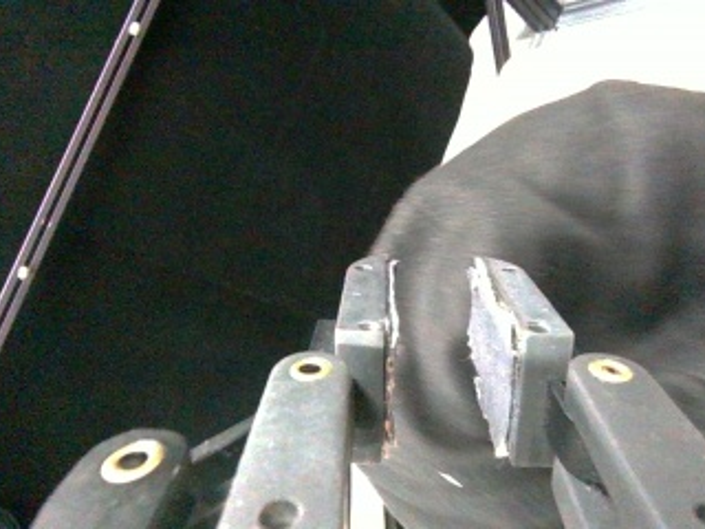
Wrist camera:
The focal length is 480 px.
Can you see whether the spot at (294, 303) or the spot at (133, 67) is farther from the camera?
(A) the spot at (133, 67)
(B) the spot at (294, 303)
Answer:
B
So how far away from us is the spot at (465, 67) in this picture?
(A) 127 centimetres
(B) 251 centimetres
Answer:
A
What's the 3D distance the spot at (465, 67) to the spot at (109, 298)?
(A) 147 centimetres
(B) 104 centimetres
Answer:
B
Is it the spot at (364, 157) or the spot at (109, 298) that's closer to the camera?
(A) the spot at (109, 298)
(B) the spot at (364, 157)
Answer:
A
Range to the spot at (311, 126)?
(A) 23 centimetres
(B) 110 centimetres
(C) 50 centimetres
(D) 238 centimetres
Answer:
B
